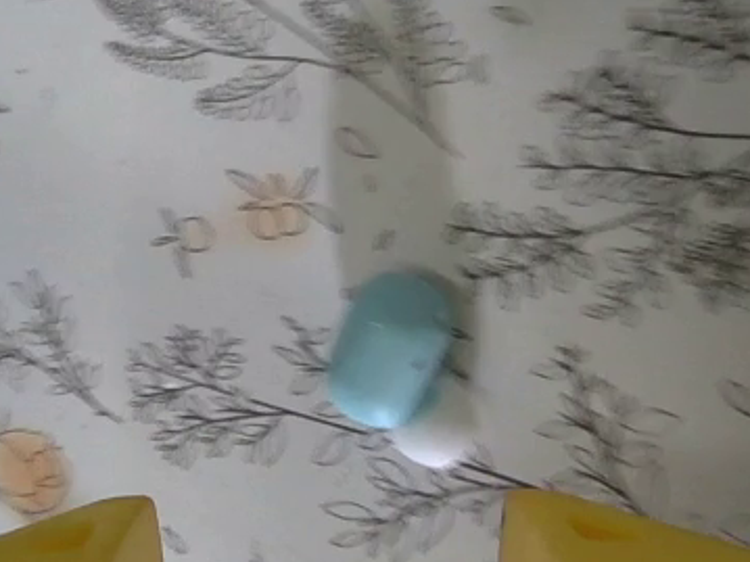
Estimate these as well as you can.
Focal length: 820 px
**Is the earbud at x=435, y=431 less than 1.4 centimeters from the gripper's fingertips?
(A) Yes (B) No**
B

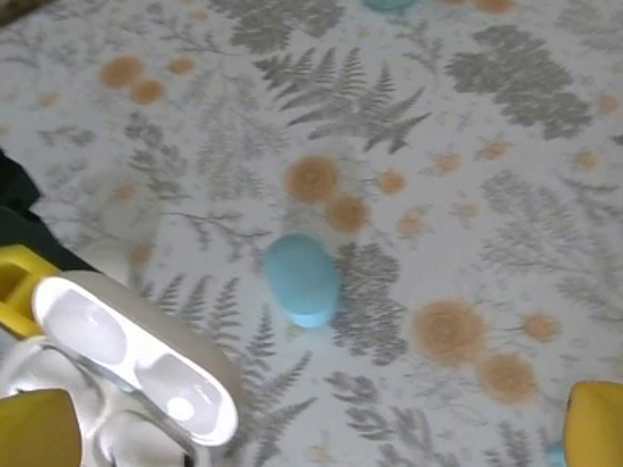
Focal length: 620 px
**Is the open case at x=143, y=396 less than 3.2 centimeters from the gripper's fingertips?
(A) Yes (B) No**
B

